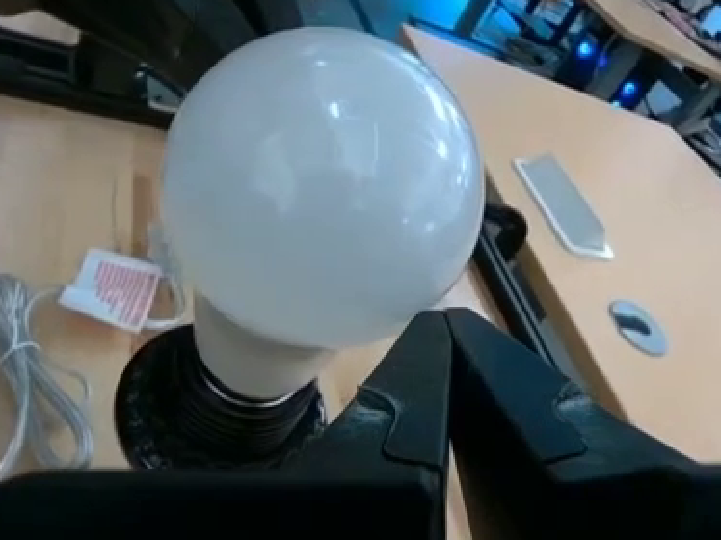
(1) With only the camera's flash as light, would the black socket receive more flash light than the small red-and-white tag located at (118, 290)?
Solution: Yes.
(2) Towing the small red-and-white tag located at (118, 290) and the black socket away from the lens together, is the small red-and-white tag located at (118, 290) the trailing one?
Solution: No.
